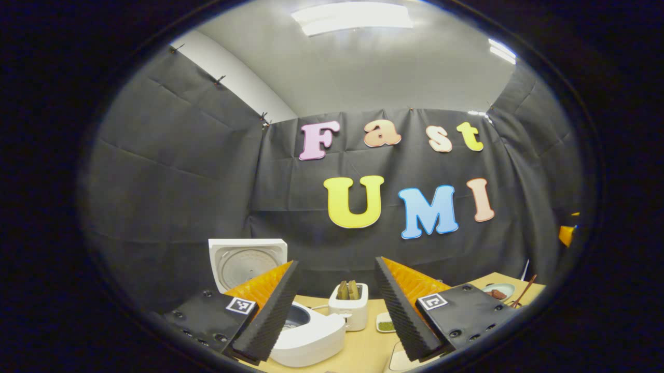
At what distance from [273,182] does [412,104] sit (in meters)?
2.699

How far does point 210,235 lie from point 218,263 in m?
0.557

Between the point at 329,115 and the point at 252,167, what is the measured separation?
783 mm

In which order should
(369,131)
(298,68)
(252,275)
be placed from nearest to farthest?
(252,275) → (369,131) → (298,68)

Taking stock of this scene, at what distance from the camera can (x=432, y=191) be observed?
0.844 meters

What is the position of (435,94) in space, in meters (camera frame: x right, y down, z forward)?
(1.643, -1.736, 1.874)

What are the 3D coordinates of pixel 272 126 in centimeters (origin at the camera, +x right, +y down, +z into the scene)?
(-56.6, -66.3, 135.8)

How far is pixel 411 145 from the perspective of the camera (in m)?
0.952

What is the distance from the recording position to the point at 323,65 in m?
1.814

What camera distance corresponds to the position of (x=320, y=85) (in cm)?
227.8

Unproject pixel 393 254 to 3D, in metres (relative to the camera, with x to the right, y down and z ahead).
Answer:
(0.330, 0.408, 0.808)

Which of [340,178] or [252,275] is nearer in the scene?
[252,275]

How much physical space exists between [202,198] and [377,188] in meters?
1.019

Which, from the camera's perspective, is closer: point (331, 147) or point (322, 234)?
point (322, 234)

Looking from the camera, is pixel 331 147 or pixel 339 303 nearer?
pixel 339 303

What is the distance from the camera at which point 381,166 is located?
0.967 m

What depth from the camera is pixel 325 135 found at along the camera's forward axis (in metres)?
1.162

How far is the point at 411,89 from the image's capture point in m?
1.958

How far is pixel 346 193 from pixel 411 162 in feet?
1.476

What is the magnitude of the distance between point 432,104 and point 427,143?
6.837 feet

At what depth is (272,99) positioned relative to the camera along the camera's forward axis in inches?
94.26

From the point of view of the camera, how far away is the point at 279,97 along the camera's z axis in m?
2.586

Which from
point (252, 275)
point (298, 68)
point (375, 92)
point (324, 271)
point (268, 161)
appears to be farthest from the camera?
point (375, 92)
